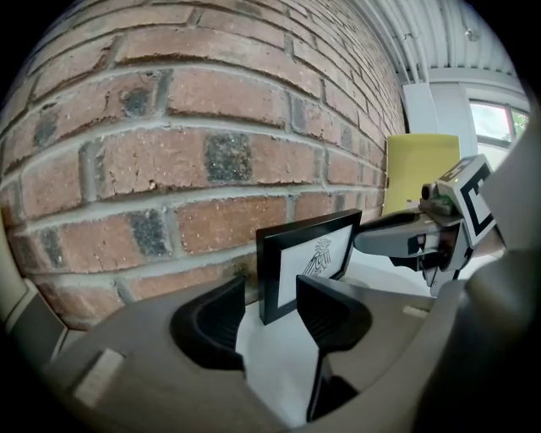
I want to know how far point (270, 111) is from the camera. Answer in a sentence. Point (270, 111) has a depth from the camera of 10.4 cm.
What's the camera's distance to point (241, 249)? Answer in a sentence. In this image, the depth of point (241, 249) is roughly 12.2 cm.
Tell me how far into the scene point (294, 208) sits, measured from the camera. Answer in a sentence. The distance between the lens and point (294, 208) is 14.7 cm.
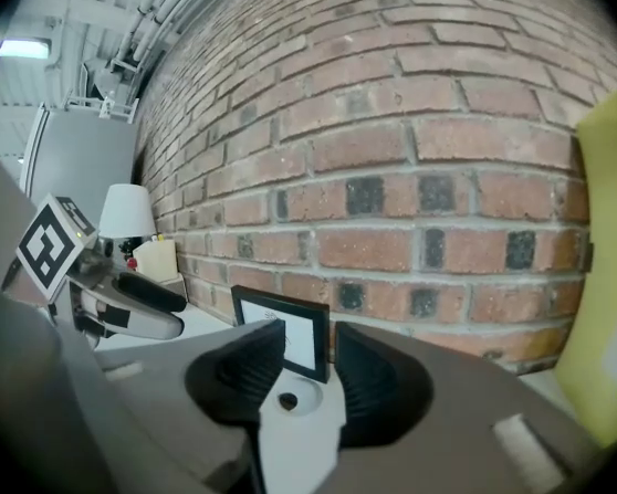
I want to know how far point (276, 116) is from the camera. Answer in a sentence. Point (276, 116) has a depth from the camera of 21.0 cm.
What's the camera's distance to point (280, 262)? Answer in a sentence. In this image, the depth of point (280, 262) is roughly 23.7 cm.
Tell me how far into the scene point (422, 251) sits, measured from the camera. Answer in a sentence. The distance between the lens and point (422, 251) is 15.2 cm.
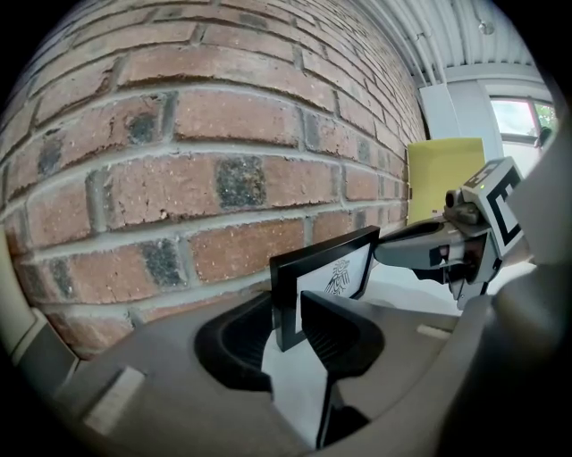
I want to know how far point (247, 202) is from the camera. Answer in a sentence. Point (247, 202) has a depth from the camera of 10.7 cm.
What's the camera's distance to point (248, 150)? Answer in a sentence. In this image, the depth of point (248, 150) is roughly 9.9 cm.
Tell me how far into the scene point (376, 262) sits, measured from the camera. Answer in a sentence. The distance between the lens and point (376, 262) is 25.9 cm.
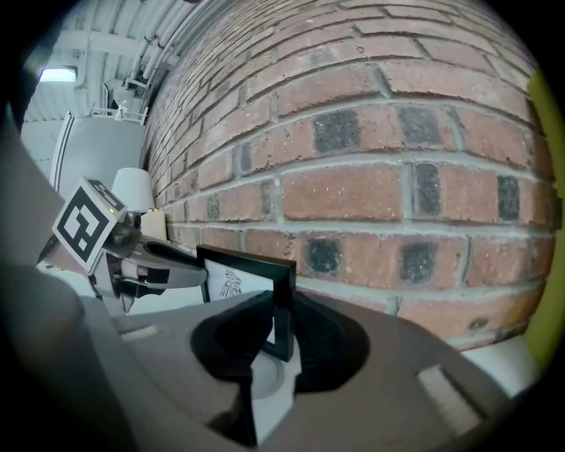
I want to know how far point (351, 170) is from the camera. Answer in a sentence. Point (351, 170) has a depth from the camera of 10.0 cm.
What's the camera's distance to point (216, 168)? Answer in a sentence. In this image, the depth of point (216, 168) is roughly 18.9 cm.
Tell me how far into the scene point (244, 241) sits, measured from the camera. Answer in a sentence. The distance between the lens and point (244, 241) is 17.0 cm.
